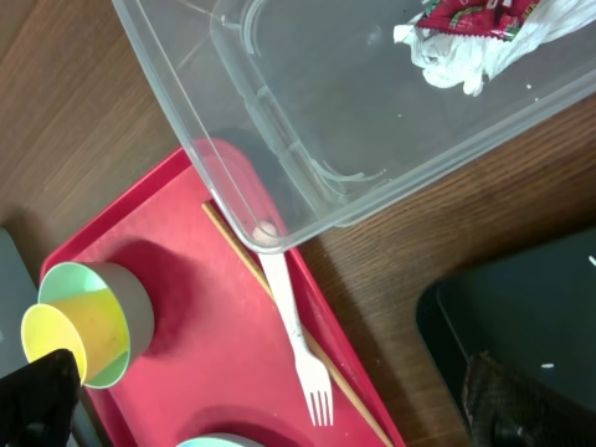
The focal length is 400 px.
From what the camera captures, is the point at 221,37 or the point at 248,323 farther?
the point at 248,323

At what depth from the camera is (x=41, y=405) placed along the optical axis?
0.077m

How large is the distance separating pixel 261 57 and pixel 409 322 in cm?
21.4

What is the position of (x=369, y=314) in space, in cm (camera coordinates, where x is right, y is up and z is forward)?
(5.1, -6.6, 29.4)

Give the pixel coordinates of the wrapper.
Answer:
[473, 16]

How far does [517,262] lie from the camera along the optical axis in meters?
0.250

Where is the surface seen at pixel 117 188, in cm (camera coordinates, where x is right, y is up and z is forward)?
(-17.1, 3.3, 36.9)

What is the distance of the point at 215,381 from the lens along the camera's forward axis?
359 millimetres

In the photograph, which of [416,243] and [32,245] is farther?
[32,245]

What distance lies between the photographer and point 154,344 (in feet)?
1.248

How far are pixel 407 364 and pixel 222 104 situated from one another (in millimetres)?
231

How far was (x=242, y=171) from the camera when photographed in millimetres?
302

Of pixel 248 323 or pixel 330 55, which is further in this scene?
pixel 248 323

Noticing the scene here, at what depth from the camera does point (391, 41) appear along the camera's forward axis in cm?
25.6

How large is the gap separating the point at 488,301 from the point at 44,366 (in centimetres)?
25.0

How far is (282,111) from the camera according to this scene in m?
0.289

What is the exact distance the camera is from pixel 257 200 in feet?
0.964

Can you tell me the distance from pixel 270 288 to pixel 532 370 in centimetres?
18.1
